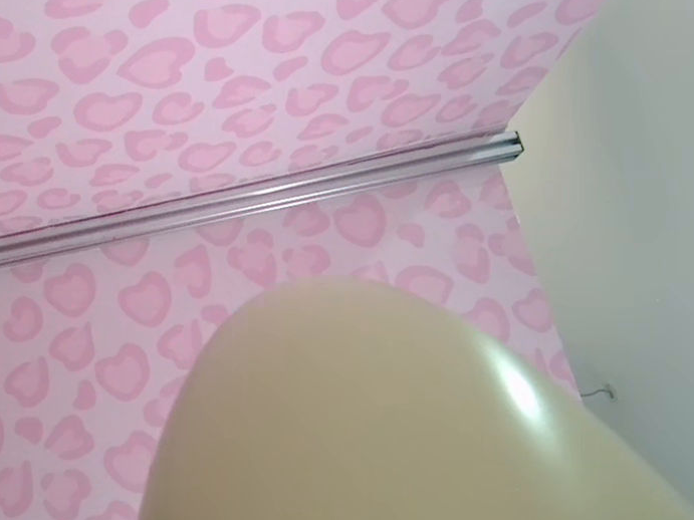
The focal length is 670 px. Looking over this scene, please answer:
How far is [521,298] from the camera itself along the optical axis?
102.0cm

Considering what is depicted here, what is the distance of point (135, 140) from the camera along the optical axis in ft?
2.413

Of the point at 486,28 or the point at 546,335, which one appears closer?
the point at 486,28

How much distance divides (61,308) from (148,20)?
0.434 metres

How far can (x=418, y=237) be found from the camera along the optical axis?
1008mm

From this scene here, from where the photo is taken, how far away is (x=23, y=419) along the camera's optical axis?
0.798 metres

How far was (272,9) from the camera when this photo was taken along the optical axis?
24.88 inches

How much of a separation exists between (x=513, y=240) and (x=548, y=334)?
4.93 inches

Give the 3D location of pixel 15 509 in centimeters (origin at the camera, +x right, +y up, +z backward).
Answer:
(-41.0, -29.7, -76.6)

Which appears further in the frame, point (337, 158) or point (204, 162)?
point (337, 158)

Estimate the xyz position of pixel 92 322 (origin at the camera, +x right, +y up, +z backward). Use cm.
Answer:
(-34.0, -8.0, -85.7)

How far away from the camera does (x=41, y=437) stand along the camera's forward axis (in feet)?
2.620

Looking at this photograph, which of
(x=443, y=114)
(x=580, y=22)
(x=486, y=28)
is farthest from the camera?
(x=443, y=114)

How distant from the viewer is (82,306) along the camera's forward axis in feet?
2.820

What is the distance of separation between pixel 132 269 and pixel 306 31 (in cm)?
39.2

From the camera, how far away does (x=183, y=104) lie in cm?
71.3

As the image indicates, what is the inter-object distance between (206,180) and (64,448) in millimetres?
378

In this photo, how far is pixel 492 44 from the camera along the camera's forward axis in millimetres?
844

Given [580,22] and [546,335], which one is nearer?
[580,22]

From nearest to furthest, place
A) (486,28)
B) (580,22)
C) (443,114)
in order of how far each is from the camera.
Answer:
(486,28), (580,22), (443,114)

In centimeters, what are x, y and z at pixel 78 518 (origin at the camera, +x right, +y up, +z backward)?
(-33.1, -30.6, -78.6)

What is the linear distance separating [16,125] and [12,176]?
0.320ft

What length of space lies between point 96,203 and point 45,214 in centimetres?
6.9
